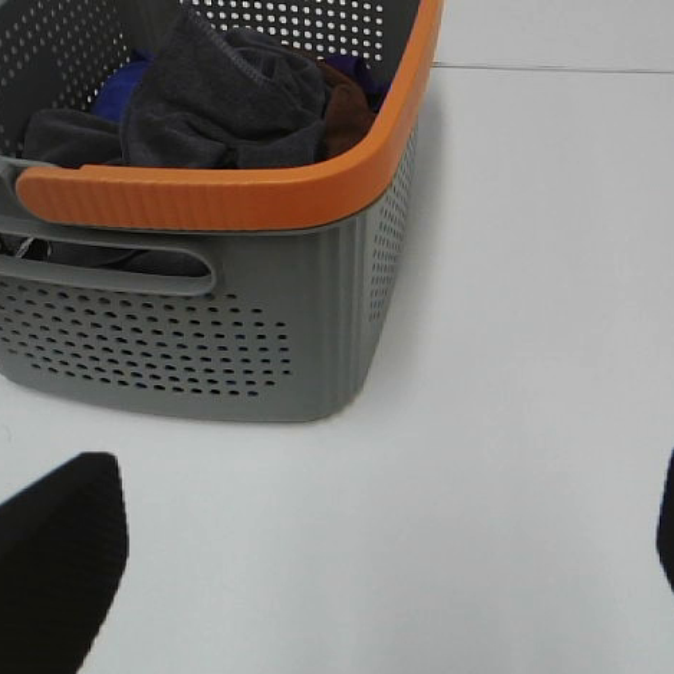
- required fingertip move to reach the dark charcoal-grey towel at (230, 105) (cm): 9.5 to the left, 3.6 up, 35.9 forward
